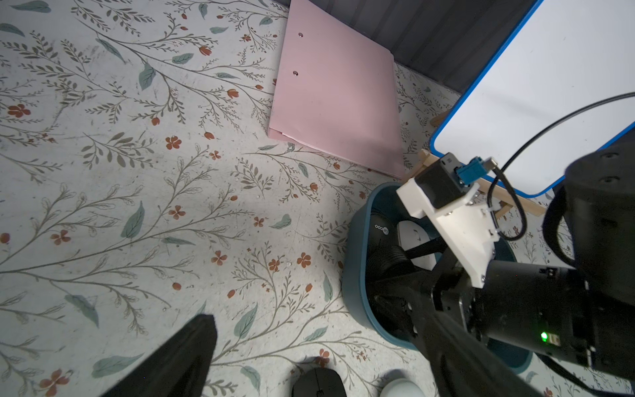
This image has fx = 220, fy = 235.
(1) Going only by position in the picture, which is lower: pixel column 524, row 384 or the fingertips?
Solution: Pixel column 524, row 384
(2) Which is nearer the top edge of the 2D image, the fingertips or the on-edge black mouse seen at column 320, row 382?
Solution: The fingertips
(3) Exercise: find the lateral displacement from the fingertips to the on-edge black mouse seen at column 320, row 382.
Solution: Right: 0.4 centimeters
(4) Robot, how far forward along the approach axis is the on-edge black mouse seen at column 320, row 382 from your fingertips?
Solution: 5.1 centimeters
